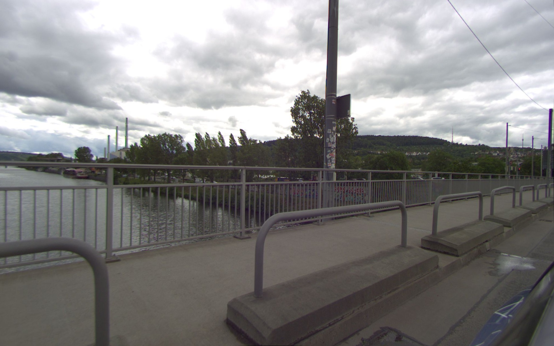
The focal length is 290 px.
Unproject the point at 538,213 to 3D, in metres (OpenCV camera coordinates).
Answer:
(8.95, 1.43, 9.67)

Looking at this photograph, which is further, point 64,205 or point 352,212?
point 352,212

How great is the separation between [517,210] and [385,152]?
4798cm

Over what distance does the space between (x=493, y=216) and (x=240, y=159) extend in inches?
2896

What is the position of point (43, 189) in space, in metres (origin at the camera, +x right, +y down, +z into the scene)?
(-2.81, 0.23, 3.50)

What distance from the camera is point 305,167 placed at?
6523 mm

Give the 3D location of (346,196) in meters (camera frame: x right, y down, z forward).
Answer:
(1.93, 0.68, 7.56)

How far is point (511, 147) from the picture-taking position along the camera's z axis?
5496 cm

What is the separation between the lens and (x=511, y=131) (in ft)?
180

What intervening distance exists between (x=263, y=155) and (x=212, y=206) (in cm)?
7447

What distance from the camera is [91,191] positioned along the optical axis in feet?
12.7

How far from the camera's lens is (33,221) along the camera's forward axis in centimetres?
353

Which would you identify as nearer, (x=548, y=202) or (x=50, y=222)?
(x=50, y=222)

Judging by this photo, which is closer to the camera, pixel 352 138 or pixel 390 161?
pixel 390 161

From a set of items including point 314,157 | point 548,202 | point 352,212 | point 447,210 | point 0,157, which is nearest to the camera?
point 0,157

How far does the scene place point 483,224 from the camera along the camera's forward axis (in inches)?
248

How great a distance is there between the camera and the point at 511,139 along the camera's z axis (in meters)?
55.0

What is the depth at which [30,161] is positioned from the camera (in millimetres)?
3438

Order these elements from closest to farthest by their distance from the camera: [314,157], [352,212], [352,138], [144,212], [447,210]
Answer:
[144,212], [352,212], [447,210], [314,157], [352,138]

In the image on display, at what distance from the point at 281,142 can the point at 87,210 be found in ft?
228

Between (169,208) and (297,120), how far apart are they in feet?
206

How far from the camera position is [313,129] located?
6663 cm

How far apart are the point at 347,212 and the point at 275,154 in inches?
2745
